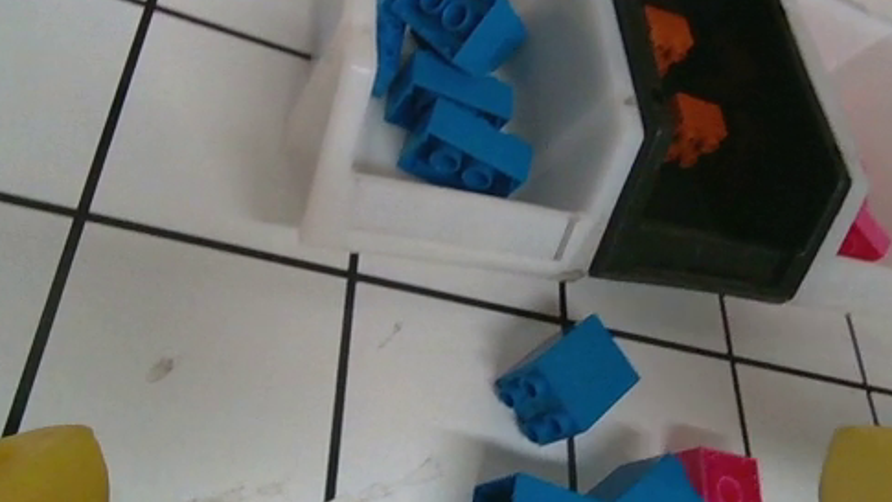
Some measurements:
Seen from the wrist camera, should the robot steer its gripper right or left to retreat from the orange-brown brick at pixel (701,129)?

Left

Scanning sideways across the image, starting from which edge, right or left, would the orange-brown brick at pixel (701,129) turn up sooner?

Right

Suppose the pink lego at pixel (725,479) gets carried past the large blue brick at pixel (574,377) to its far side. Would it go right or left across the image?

Left

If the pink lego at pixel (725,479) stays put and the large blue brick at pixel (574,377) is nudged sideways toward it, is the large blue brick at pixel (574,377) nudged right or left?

Right

